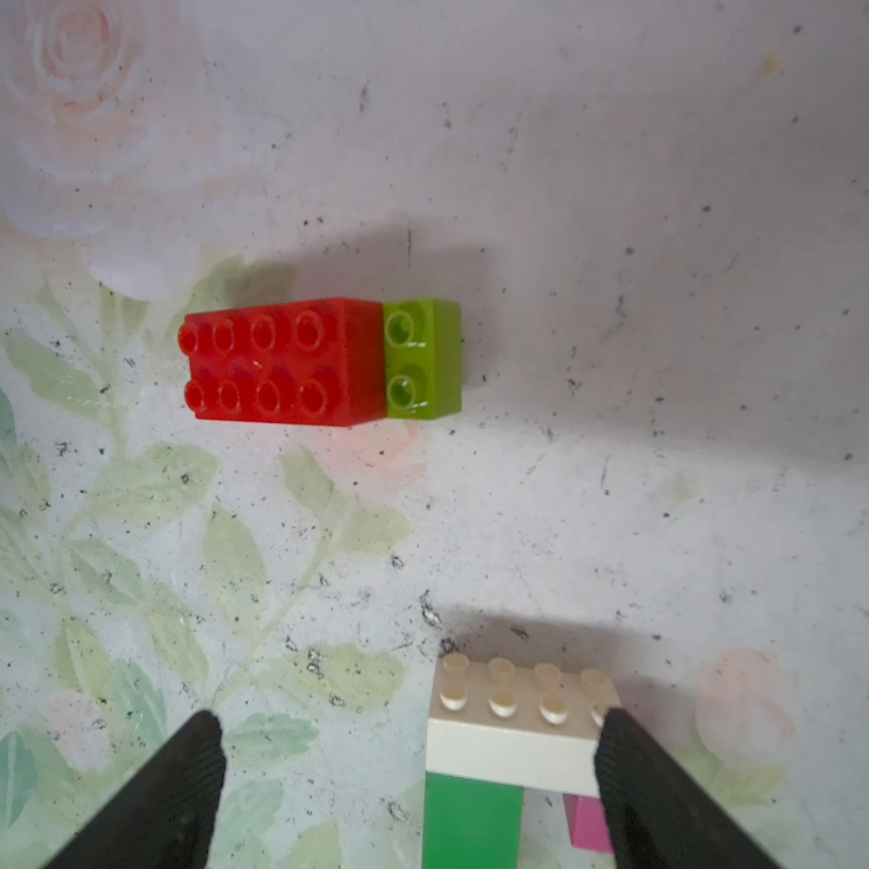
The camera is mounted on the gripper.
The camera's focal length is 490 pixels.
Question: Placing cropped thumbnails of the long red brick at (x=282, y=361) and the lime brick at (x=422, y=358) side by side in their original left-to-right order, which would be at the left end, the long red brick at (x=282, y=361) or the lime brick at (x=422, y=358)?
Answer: the long red brick

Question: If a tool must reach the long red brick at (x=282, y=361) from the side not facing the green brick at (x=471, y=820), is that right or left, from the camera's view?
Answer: left

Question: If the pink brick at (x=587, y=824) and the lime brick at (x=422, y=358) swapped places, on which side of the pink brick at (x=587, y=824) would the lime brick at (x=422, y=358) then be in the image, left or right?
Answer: right

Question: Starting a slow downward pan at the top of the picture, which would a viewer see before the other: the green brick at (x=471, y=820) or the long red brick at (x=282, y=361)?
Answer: the long red brick

